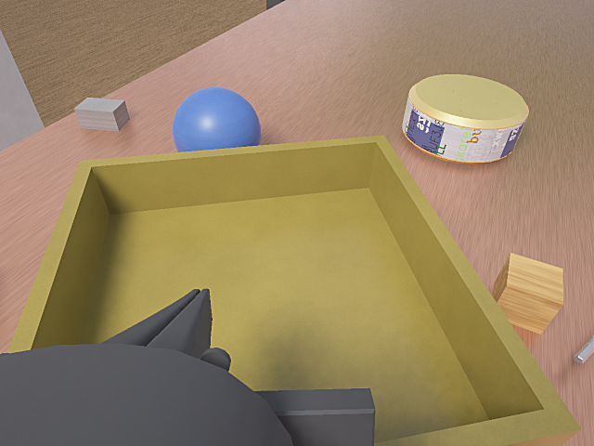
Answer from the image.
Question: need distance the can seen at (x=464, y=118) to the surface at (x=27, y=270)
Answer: 10.9 inches.

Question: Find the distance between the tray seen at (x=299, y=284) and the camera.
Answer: 8.0 inches.

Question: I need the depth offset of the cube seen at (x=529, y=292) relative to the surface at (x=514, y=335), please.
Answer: 1.3 inches.

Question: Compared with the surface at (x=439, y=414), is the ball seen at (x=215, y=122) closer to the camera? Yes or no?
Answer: No.

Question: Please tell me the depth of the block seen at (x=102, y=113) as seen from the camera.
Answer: 12.2 inches.

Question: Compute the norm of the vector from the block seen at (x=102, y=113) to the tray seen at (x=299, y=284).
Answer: 8.6 inches.

